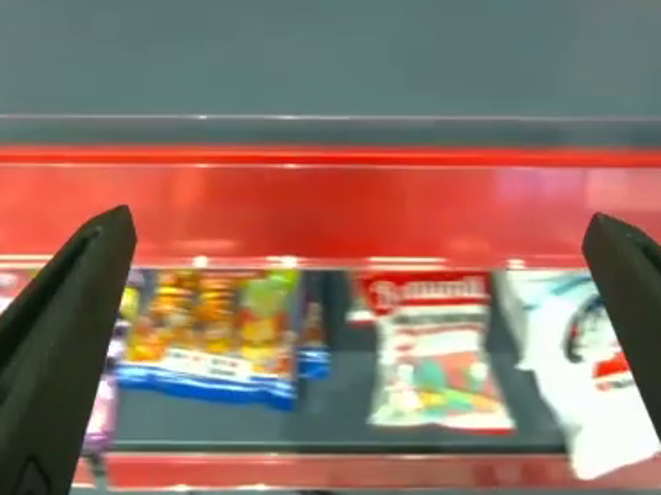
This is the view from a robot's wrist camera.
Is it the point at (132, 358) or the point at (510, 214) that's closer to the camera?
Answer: The point at (510, 214)
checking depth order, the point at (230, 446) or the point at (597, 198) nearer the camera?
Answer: The point at (597, 198)
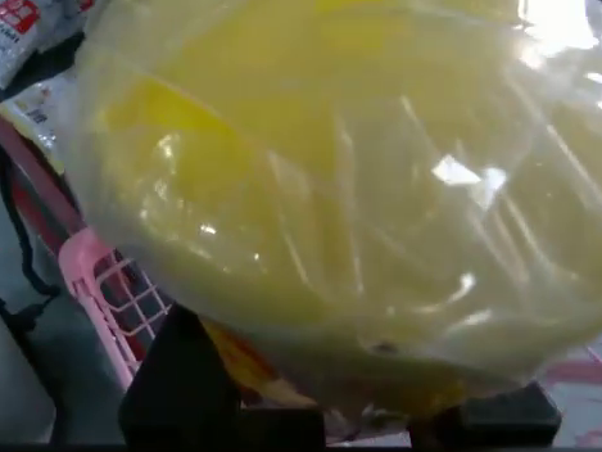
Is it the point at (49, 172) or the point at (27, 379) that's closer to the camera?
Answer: The point at (49, 172)
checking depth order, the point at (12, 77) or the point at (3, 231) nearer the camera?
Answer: The point at (12, 77)
